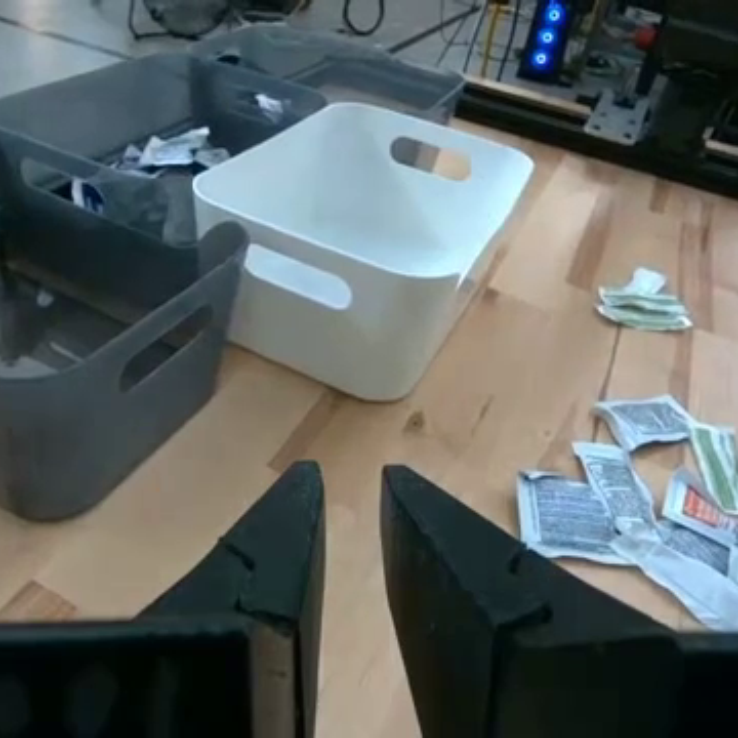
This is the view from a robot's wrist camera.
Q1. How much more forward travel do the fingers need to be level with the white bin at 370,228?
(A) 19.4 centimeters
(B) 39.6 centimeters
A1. B

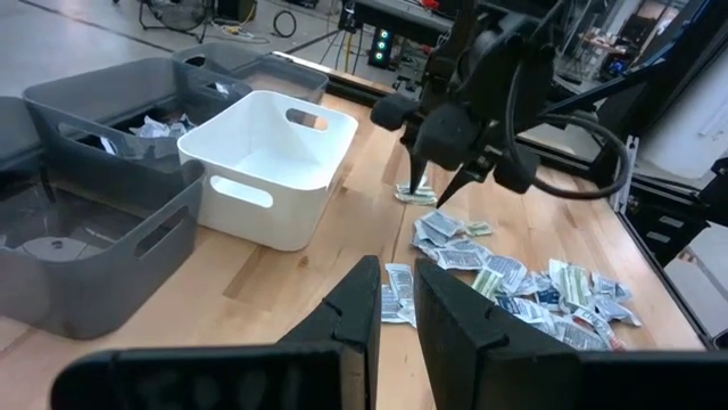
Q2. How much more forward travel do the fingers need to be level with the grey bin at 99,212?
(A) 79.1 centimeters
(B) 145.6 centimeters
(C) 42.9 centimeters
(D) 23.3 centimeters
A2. D

